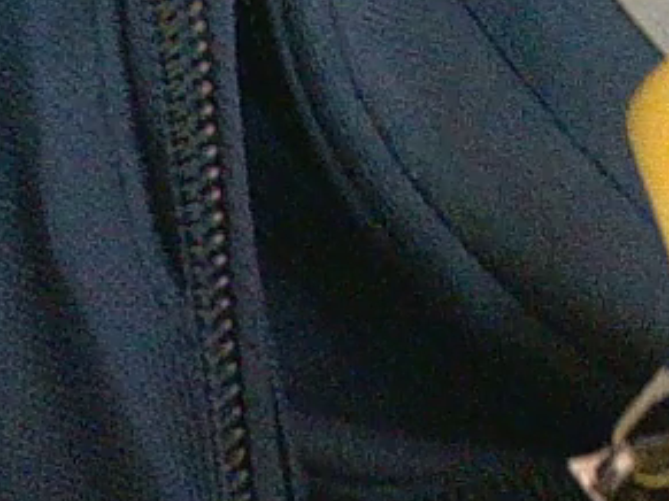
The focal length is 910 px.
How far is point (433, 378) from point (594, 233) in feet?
0.106

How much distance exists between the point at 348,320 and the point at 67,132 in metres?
0.045

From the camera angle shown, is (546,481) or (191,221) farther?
(546,481)

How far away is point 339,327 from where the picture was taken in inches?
4.90

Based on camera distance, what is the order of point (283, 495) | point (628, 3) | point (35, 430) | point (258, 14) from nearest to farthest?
point (283, 495) < point (35, 430) < point (258, 14) < point (628, 3)

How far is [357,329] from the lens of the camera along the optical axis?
12.5cm

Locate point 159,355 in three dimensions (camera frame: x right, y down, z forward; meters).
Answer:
(-0.020, 0.012, 0.100)

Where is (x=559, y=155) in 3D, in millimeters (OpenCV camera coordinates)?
(33, -14, 140)

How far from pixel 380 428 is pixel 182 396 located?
0.034 metres

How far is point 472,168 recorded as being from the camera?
0.438 ft

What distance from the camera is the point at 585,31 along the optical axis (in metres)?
0.148

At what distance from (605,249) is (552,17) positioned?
3.8 centimetres

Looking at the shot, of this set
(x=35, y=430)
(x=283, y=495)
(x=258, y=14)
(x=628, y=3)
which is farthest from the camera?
(x=628, y=3)

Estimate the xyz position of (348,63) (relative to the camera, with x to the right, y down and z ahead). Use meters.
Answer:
(0.002, -0.025, 0.125)

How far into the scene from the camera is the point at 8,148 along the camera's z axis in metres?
0.104

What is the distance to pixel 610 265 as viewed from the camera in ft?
0.439

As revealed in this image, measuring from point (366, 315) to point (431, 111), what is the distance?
31 millimetres

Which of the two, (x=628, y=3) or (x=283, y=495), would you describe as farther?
(x=628, y=3)

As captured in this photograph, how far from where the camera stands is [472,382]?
5.06 inches

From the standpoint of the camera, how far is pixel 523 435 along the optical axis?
12.8 centimetres

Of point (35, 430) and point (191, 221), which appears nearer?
point (191, 221)

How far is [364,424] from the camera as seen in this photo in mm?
122
